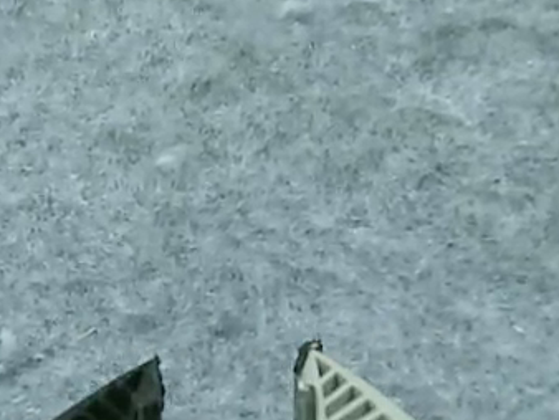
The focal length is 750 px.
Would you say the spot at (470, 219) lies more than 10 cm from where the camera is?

yes

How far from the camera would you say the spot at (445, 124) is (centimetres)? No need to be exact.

About 15 cm.

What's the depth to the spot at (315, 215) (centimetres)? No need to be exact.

Close to 15 cm.

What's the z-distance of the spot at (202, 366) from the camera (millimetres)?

144 mm from the camera.

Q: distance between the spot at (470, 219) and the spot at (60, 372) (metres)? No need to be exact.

Close to 0.09 m.

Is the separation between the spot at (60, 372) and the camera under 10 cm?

no

